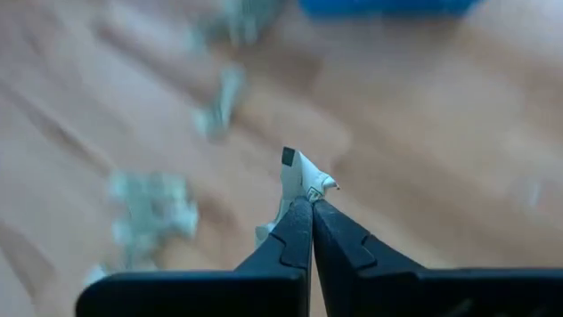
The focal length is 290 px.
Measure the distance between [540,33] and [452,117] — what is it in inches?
3.38

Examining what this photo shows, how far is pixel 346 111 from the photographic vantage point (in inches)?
8.58

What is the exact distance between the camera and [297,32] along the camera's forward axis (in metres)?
0.24

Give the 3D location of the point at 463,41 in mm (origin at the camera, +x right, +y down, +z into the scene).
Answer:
(135, -87, 209)

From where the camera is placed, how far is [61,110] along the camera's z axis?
0.919ft

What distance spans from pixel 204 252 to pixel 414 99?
0.636 feet

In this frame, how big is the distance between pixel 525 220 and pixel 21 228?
0.40m

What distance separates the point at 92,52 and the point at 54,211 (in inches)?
6.11

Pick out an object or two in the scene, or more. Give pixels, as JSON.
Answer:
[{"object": "packet", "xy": [304, 172]}]

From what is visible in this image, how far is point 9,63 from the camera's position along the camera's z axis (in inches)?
12.15

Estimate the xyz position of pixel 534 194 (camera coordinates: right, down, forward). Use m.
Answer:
(0.162, 0.023, 0.180)

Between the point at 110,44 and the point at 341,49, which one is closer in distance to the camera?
the point at 341,49

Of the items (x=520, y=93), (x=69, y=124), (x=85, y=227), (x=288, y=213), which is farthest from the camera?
(x=69, y=124)

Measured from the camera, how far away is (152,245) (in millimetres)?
230

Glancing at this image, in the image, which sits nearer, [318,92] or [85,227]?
[318,92]

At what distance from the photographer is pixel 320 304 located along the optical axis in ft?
0.64

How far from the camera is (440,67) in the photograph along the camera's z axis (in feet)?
0.69

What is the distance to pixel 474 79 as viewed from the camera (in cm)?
20.2
